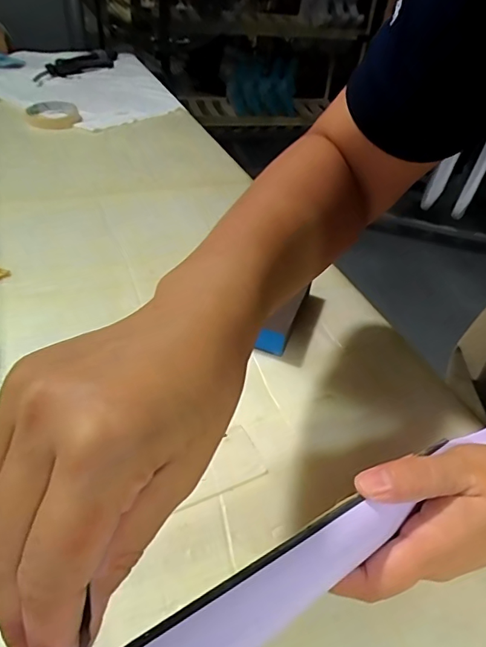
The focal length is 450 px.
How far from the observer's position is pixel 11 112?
2.426 feet

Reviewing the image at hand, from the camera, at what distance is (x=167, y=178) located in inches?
23.73

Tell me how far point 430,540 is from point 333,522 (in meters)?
0.049

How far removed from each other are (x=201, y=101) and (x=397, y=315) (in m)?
1.363

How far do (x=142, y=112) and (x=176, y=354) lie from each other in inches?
29.64

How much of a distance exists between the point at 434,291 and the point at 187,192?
1.775m

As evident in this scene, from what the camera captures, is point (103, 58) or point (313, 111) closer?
point (103, 58)

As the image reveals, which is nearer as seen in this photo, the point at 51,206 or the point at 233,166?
the point at 51,206

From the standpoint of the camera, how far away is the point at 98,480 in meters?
0.117

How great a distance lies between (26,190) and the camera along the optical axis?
0.544 meters

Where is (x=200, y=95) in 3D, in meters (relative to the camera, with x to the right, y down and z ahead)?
(-0.199, -1.068, 2.093)

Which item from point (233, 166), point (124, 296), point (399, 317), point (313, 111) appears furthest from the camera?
point (313, 111)

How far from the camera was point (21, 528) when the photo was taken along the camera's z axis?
121mm

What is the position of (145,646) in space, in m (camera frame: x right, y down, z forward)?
(-0.031, 0.104, 0.143)

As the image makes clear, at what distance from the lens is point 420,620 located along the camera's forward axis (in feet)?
0.774

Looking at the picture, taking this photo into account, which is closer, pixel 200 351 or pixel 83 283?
pixel 200 351

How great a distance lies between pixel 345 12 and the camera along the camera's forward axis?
1.808 metres

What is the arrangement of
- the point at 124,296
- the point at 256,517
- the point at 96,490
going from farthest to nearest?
the point at 124,296 → the point at 256,517 → the point at 96,490

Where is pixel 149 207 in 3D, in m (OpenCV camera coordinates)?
(-0.115, -0.143, 0.551)

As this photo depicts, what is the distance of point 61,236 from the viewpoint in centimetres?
47.1

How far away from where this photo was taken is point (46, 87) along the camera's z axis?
0.840 metres

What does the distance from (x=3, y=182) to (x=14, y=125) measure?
7.66 inches

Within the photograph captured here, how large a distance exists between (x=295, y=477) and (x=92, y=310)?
0.752ft
